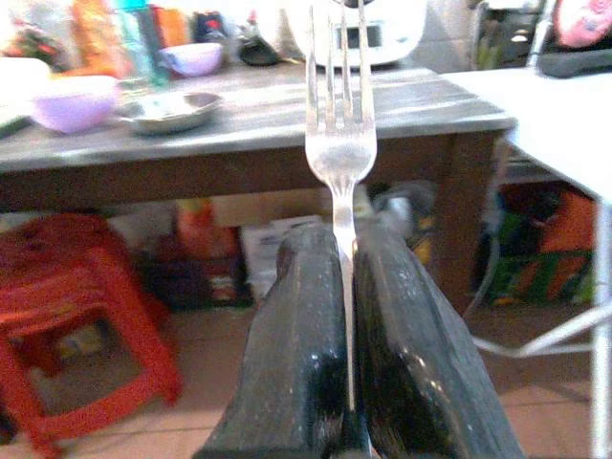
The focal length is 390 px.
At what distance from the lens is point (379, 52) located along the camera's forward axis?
0.851 meters

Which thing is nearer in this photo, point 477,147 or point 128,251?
point 477,147

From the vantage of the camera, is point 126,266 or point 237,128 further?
point 126,266

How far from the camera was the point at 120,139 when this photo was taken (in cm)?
56.2

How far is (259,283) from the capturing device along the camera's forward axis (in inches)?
39.15

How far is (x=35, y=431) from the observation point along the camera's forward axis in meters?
0.863

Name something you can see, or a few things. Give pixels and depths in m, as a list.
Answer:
- fork (339, 143): 0.121 m

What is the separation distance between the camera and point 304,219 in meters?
1.128

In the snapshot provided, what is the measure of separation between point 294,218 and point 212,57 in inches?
18.47

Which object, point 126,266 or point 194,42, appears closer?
point 126,266

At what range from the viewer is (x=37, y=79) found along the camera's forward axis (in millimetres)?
754

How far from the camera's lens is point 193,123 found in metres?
0.549

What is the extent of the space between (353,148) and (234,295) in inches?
47.82

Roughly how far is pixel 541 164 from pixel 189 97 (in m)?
0.536

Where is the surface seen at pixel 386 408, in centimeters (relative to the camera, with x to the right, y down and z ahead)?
(1.3, 2.9, 6.1)

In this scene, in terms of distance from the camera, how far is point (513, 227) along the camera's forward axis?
1042 mm

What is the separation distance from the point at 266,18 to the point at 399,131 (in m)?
0.675

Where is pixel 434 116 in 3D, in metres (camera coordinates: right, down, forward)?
(0.189, -0.155, 0.557)
